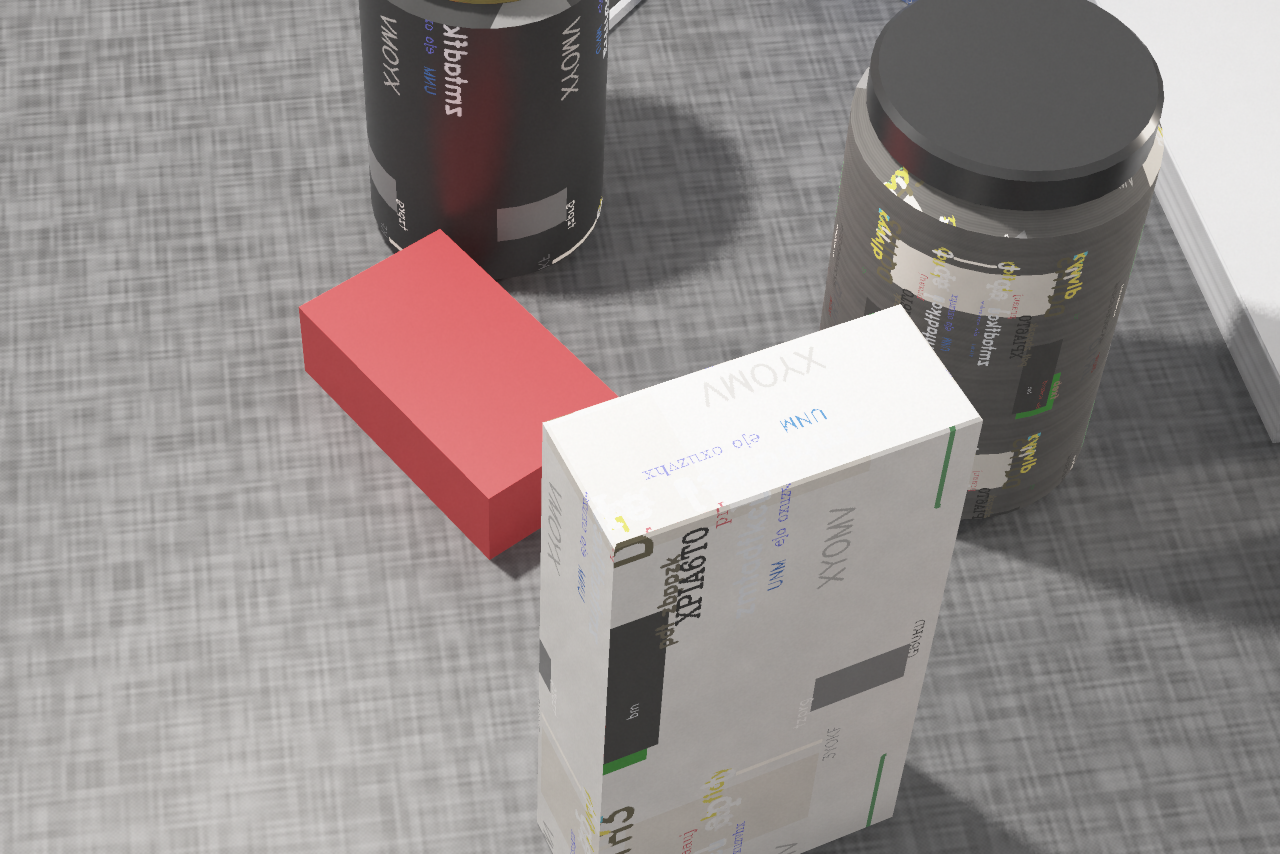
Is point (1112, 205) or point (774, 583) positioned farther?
point (1112, 205)

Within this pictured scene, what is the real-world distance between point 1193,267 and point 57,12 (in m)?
0.418

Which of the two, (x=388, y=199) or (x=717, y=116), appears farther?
(x=717, y=116)

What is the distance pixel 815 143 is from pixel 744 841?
0.298 m

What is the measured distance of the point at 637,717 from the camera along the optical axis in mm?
595

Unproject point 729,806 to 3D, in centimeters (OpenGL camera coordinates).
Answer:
(2.4, -10.0, -65.1)

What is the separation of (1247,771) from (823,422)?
22.8 centimetres

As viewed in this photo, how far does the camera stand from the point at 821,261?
839 mm

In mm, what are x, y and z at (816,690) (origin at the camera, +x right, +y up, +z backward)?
(45, -67, -625)

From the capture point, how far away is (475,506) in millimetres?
741

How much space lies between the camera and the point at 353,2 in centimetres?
91.3

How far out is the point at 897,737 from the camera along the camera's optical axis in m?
0.665

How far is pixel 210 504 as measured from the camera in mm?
762

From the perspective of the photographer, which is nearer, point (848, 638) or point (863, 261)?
point (848, 638)

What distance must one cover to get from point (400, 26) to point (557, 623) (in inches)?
8.92

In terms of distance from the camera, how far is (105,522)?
0.756 metres

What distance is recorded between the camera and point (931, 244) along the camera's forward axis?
2.223ft
